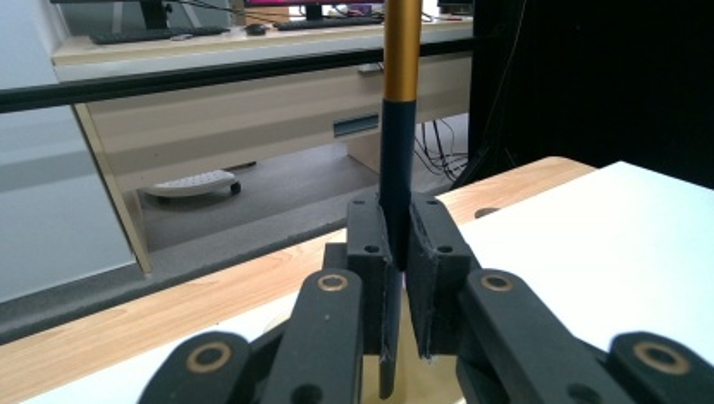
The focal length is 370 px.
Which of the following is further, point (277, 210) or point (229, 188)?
point (229, 188)

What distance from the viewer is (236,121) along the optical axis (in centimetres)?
128.9

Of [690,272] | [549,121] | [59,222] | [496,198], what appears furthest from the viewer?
[549,121]

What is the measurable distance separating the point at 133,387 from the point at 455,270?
278mm

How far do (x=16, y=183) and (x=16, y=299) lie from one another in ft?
1.352

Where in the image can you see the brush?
(398, 126)

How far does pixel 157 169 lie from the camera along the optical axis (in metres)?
1.228

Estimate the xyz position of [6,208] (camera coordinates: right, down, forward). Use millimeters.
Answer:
(-966, 19, 1016)

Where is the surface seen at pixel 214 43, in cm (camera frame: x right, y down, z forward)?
(-43.6, -48.3, 113.4)

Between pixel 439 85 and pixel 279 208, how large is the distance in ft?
2.960

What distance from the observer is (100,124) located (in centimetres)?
108.8

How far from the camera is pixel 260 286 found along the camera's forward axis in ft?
1.224

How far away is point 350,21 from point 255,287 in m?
1.426

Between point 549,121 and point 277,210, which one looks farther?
point 277,210

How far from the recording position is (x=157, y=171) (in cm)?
123.0

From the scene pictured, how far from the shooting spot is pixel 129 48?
1.070m

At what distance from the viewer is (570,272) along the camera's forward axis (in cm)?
34.9

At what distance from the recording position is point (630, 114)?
3.718 ft
